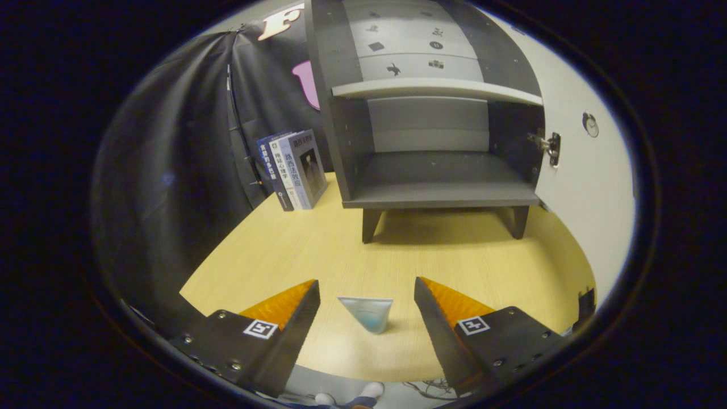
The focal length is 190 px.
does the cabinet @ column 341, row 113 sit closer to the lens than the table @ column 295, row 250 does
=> yes
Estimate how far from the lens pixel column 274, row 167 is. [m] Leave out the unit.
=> 0.473
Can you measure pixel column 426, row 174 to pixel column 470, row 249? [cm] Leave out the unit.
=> 19.8
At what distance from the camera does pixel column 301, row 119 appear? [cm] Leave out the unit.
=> 62.2
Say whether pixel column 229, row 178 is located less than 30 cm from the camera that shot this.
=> no
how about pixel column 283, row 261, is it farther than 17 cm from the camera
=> yes
